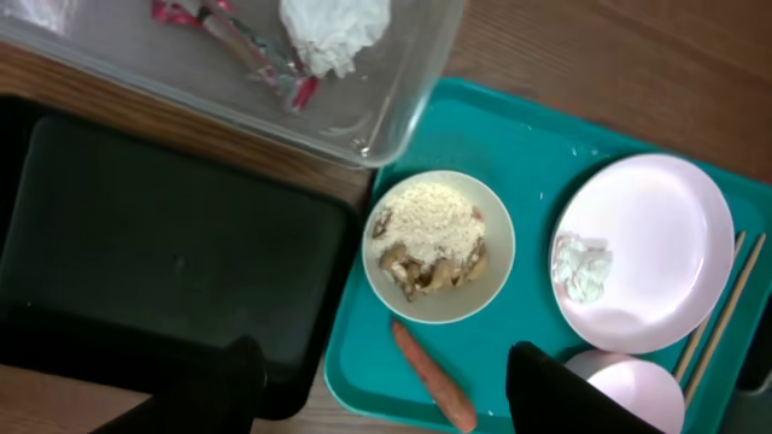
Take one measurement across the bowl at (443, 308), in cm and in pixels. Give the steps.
True size ≈ 12.0 cm
Edges: (438, 171), (438, 323)
Apparent size = 323 - 171 = 152 px
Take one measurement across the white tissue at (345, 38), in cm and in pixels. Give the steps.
True size ≈ 6.6 cm
Edges: (291, 38), (379, 38)
Apparent size = 379 - 291 = 88 px
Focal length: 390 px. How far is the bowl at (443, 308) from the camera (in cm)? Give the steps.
Distance = focal length * true size / apparent size = 390 * 12.0 / 152 = 30.8 cm
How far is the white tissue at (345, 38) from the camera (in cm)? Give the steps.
Distance = focal length * true size / apparent size = 390 * 6.6 / 88 = 29.2 cm
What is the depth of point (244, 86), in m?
0.31
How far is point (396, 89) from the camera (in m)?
0.32
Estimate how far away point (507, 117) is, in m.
0.34
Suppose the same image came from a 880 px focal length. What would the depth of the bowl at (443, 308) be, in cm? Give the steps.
Distance = focal length * true size / apparent size = 880 * 12.0 / 152 = 69.5 cm
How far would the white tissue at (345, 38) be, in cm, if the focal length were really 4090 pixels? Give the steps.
Distance = focal length * true size / apparent size = 4090 * 6.6 / 88 = 306.8 cm
